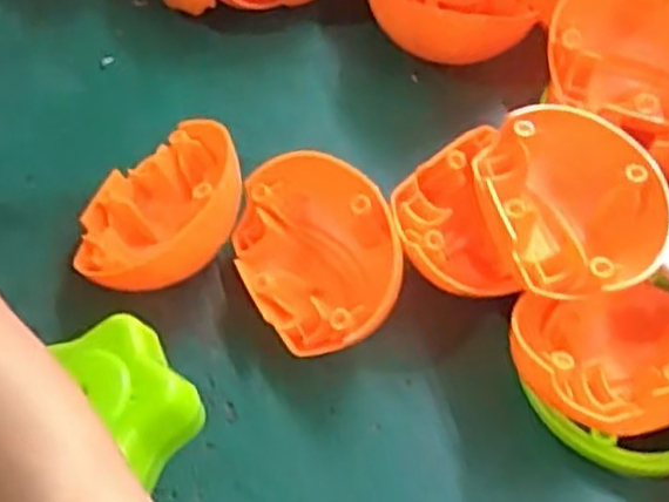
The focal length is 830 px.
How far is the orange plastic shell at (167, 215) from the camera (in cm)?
37.8
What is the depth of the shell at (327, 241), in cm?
37.1
